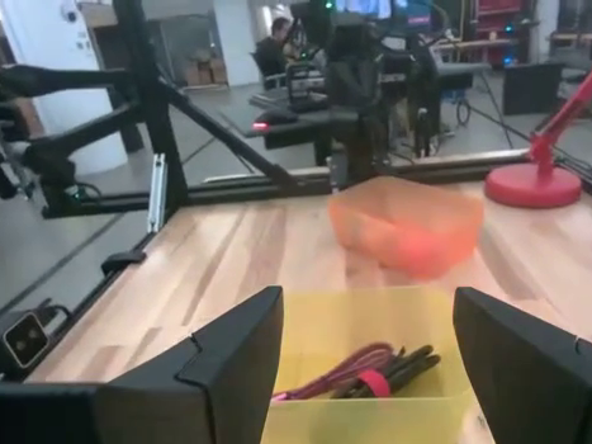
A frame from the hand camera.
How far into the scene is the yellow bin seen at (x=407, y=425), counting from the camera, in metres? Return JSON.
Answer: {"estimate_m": 0.269}
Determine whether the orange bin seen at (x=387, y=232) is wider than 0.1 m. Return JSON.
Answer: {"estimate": true}
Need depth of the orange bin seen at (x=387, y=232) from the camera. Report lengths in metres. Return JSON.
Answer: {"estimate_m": 0.518}
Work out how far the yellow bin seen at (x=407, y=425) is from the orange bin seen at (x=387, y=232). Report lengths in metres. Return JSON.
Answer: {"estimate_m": 0.280}
